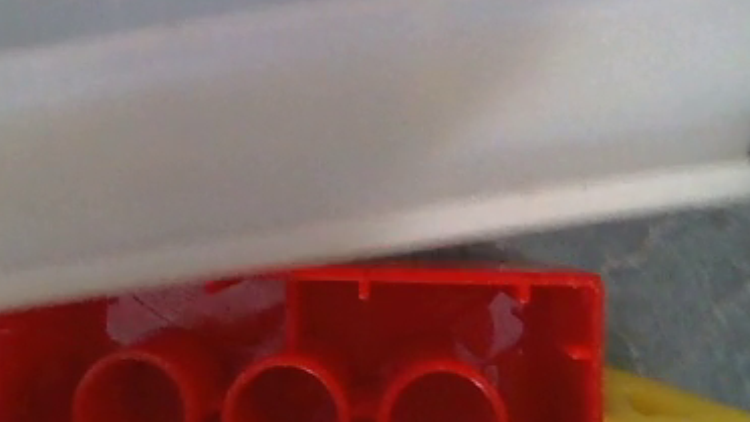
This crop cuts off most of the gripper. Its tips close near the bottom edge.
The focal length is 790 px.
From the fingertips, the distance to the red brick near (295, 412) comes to 0.4 in.
